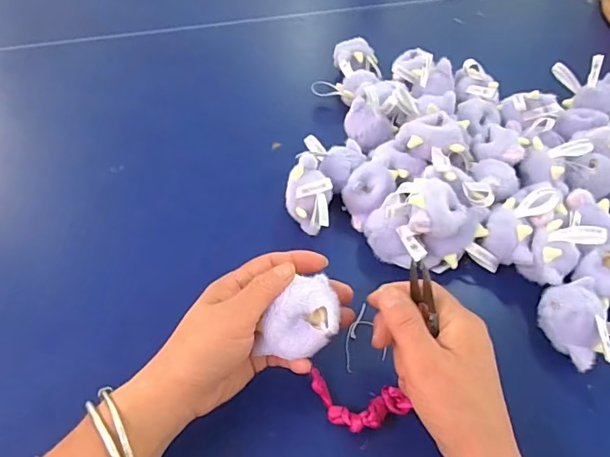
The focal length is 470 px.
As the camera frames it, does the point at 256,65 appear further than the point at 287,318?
Yes

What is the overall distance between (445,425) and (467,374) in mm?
33

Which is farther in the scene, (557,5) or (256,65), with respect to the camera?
(557,5)

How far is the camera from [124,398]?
30.0 centimetres

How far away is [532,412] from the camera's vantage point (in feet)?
1.227

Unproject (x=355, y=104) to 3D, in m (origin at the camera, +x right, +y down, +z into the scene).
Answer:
(0.059, -0.146, 0.549)

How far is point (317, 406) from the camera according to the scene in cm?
36.7

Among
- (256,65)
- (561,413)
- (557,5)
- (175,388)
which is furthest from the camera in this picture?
(557,5)

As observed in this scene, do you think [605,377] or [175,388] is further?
[605,377]

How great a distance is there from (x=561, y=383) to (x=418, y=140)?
26.0cm

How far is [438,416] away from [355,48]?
20.03 inches

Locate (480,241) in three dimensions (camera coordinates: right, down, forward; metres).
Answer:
(0.167, 0.012, 0.448)

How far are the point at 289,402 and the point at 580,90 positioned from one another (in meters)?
0.535

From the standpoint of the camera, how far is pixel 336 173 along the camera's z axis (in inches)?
19.66

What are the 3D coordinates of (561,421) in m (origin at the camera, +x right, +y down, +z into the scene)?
(0.199, 0.151, 0.365)

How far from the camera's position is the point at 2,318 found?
429 millimetres

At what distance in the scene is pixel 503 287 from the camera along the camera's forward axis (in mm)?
443

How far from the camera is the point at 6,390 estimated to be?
38.7 cm

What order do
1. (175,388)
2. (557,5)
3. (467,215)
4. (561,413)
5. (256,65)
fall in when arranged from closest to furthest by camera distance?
(175,388), (561,413), (467,215), (256,65), (557,5)

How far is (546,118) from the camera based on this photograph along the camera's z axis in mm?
530

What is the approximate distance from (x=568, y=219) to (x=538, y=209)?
2.7cm

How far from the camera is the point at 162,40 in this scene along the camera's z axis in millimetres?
705

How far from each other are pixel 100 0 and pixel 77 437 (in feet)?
2.678
